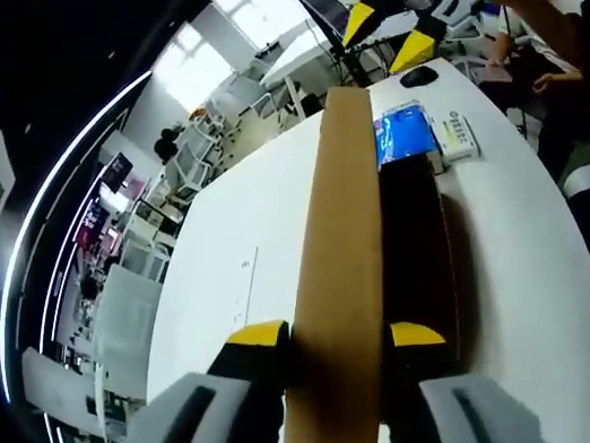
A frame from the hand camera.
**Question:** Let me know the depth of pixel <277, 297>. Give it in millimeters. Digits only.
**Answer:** 427

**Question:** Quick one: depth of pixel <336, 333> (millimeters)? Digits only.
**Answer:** 97

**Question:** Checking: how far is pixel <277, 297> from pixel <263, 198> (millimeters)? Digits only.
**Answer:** 304

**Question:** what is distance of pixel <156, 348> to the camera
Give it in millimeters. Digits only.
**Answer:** 668

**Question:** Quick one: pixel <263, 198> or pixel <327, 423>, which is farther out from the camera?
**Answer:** pixel <263, 198>

